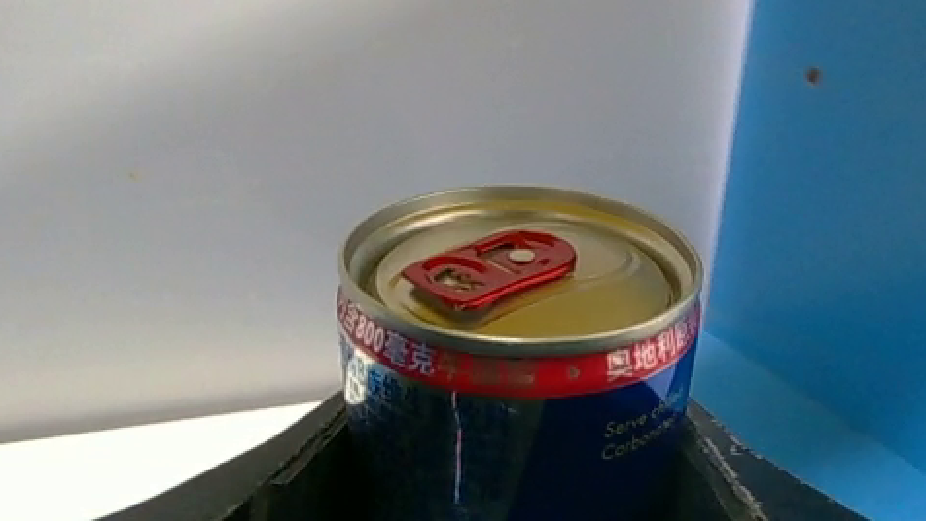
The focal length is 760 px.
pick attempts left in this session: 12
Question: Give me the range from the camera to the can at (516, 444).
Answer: 10.0 cm

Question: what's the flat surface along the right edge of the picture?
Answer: a blue panel

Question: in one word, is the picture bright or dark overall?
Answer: bright

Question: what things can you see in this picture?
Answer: there's a blue and red drink can with a red pull tab, dark gripper fingers around it, a pale wall and a blue panel.

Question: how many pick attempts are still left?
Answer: there are 12 pick attempts left.

